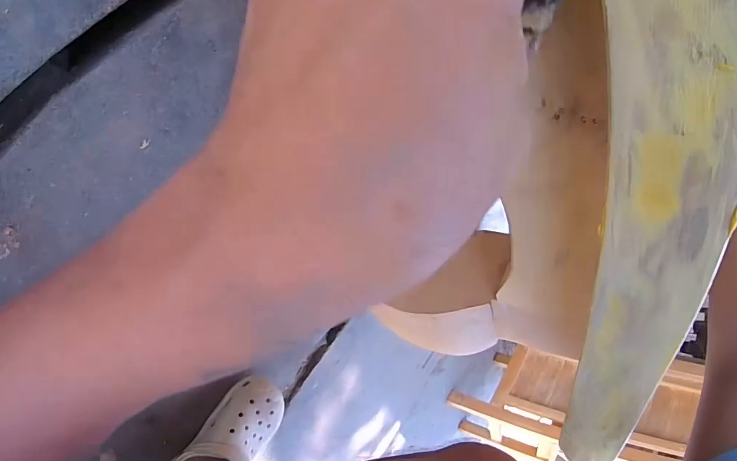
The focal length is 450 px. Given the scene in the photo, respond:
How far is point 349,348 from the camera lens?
0.848 metres

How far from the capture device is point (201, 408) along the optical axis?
547mm

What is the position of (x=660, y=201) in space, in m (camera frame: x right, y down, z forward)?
(0.114, -0.009, 0.146)

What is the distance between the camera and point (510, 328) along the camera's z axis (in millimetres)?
402

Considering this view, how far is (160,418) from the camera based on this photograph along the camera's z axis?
49.9 centimetres

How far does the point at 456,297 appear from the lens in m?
0.390

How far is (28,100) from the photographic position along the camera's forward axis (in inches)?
16.03

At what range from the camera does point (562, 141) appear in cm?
21.4

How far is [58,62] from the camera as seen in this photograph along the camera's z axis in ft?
1.419

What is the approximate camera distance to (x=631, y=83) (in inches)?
4.92

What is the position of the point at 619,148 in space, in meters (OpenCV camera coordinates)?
(0.096, -0.029, 0.148)
